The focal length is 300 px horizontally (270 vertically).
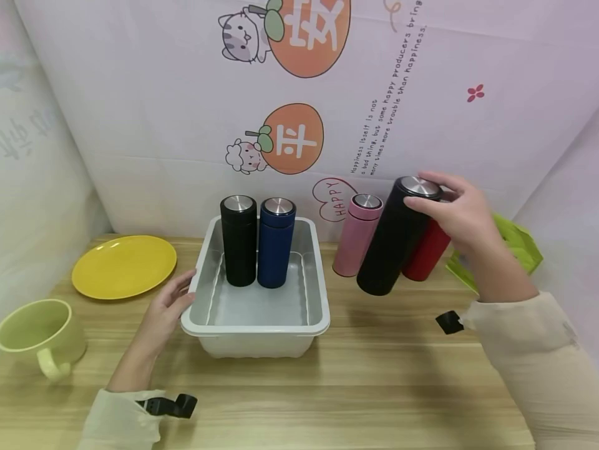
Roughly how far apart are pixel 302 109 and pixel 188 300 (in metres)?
0.415

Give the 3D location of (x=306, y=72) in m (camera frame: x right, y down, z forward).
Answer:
(0.011, -0.286, 0.499)

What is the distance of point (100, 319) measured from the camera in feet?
1.850

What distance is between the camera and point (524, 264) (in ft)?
1.939

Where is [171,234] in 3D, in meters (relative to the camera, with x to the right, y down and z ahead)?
(-0.321, 0.027, 0.740)

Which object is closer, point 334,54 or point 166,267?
point 334,54

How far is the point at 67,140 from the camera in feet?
1.867

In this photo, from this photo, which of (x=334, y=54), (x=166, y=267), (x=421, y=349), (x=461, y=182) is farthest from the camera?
(x=166, y=267)

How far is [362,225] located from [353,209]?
0.148 ft

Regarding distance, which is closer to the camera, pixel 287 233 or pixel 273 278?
pixel 287 233

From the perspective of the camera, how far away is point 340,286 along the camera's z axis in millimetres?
672

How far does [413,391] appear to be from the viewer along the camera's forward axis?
0.489 meters

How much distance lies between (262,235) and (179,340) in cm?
25.9

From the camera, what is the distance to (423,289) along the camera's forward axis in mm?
689

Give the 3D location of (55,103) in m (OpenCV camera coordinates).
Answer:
(-0.449, -0.249, 0.543)

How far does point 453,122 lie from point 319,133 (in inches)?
10.12

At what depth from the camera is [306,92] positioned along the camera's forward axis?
524mm

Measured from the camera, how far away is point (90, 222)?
2.276 feet

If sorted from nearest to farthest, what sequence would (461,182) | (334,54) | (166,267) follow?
(461,182) < (334,54) < (166,267)

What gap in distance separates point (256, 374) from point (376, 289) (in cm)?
25.7

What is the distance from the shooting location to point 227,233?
0.559 meters

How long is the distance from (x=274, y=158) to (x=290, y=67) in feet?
0.617
